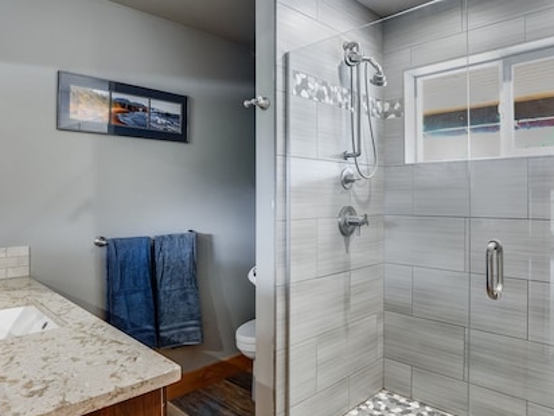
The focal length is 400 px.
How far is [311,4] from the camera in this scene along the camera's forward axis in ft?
6.72

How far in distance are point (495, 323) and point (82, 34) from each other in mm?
2693

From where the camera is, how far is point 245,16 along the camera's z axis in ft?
8.24

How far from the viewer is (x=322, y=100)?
209cm

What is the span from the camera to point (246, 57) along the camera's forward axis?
3005 mm

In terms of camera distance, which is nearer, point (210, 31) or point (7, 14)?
point (7, 14)

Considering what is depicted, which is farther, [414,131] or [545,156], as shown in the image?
[414,131]

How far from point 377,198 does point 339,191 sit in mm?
321

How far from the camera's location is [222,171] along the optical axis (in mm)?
2836

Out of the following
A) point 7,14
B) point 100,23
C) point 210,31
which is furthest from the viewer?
point 210,31

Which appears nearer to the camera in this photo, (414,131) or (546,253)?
(546,253)

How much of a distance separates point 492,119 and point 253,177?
63.1 inches

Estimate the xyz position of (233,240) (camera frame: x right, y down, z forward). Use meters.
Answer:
(-0.33, 0.24, 2.91)

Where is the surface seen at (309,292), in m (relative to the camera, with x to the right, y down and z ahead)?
(0.16, 0.43, 2.02)

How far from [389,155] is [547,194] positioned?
2.64 feet

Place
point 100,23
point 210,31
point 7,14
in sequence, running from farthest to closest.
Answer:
point 210,31 > point 100,23 > point 7,14

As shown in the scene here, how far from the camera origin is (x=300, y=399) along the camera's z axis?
1.97 m

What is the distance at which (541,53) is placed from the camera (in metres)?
1.96

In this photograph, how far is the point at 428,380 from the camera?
93.9 inches

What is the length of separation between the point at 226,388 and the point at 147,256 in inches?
41.6

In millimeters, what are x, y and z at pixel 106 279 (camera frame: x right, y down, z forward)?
(-966, 401, 2204)

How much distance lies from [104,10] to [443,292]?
253 cm

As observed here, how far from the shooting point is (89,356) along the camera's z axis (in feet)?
3.28
